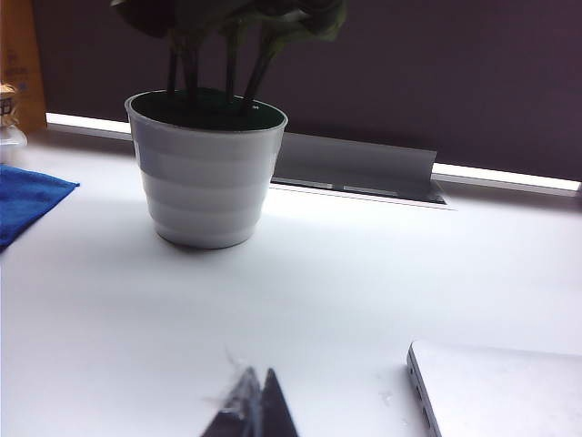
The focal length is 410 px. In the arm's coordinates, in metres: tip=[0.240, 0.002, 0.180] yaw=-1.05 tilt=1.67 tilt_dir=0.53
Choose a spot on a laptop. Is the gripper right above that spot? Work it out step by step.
Laptop: at (476, 391)
Spot straight below the gripper: below the image
Offset right in the image ≈ 0.145 m
Offset up in the image ≈ 0.144 m
Image right, in the arm's axes = (cos(yaw), sin(yaw)) = (cos(-1.05), sin(-1.05)) = (0.498, -0.867)
Image up, in the arm's axes = (-sin(yaw), cos(yaw)) = (0.867, 0.498)
Move = offset right × image right + offset up × image up = 0.145 × (0.498, -0.867) + 0.144 × (0.867, 0.498) = (0.197, -0.054) m
New position = tip + move = (0.240, 0.002) + (0.197, -0.054) = (0.437, -0.052) m
Distance to move = √(0.197² + (-0.054)²) = 0.204 m
Lined up (within 0.02 m)? 0.204 ≥ 0.02, so no
